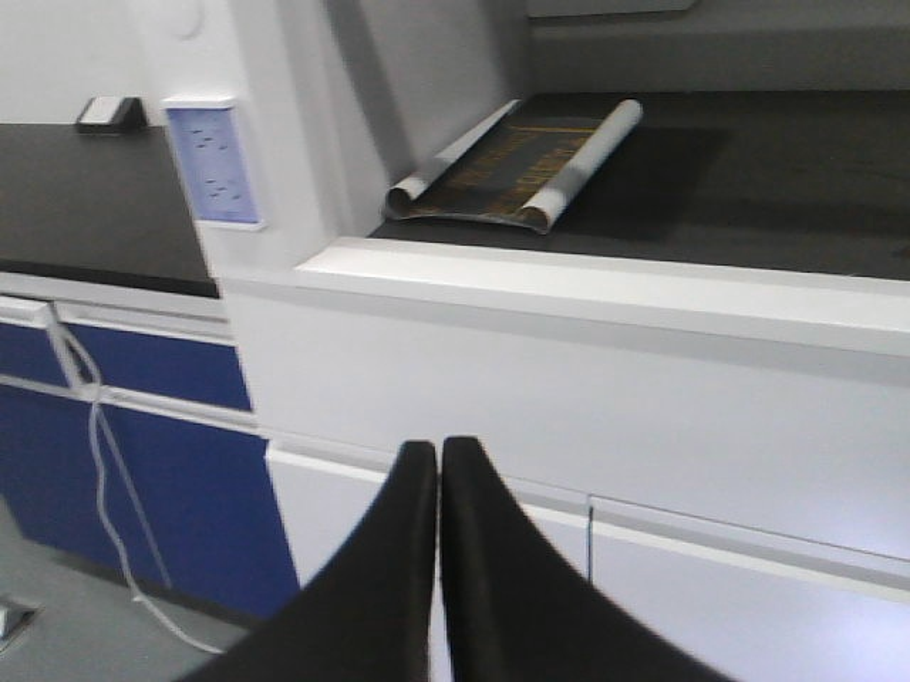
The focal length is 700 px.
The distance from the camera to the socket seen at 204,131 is 0.588 m.
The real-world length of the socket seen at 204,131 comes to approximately 0.107 m.
